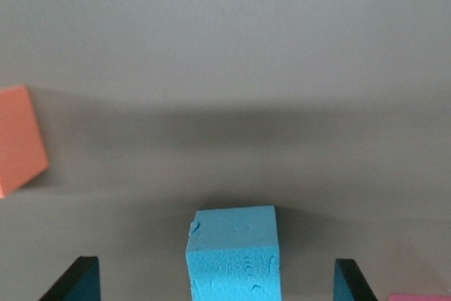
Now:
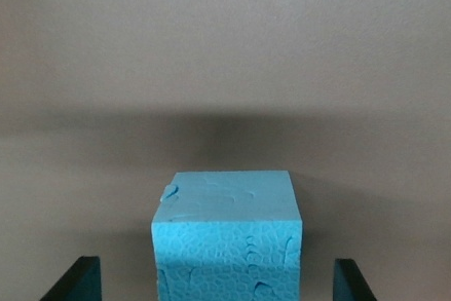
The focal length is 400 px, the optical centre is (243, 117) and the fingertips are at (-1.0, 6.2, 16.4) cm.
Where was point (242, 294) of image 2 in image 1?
[244, 293]
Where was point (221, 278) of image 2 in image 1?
[230, 284]
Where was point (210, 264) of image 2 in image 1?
[223, 275]
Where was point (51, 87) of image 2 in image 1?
[108, 158]
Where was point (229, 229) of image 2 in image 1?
[234, 253]
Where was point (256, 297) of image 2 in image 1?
[253, 294]
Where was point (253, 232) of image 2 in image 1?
[248, 254]
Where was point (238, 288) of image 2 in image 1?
[242, 289]
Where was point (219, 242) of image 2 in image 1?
[228, 261]
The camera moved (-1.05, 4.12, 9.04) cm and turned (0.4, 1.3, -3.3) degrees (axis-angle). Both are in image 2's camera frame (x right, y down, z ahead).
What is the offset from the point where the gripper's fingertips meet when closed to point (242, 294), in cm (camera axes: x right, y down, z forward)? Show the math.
Match in image 1: (244, 293)
Lens distortion: small
Without the rotation = (244, 293) rotated by (-0.4, -1.3, 3.3) degrees = (225, 296)
Parallax in x = 225 - 242 = -17 px
Pixels from centre = 225 - 243 = -18 px
Depth = (focal length * move right - pixels from centre * move ahead) / parallax = (400 * (-1.05) - (-18) * 9.04) / (-17) = (-420 - (-162.72)) / (-17) = -257.28 / (-17) = 15.1 cm
Right of the camera = (x - centre x) * depth / focal length = (242 - 243) * 15.1 / 400 = 0.0 cm
Down from the camera = (y - centre y) * depth / focal length = (294 - 117) * 15.1 / 400 = 6.7 cm
From the fingertips = (right, down, depth) - fingertips = (0.0, 6.7, 15.1) - (-1.0, 6.2, 16.4) = (1.0, 0.5, -1.3) cm
Would the fingertips close on that exact spot? yes
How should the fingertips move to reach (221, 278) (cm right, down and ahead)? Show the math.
Match in image 1: (230, 284)
Lens distortion: small, but there's too little parallax to triangulate reliably
Depth ~ 15.2 cm
Right of the camera = (x - centre x) * depth / focal length = (221 - 243) * 15.2 / 400 = -0.8 cm
Down from the camera = (y - centre y) * depth / focal length = (278 - 117) * 15.2 / 400 = 6.1 cm
From the fingertips = (right, down, depth) - fingertips = (-0.8, 6.1, 15.2) - (-1.0, 6.2, 16.4) = (0.2, -0.1, -1.2) cm
Would the fingertips close on that exact spot? yes
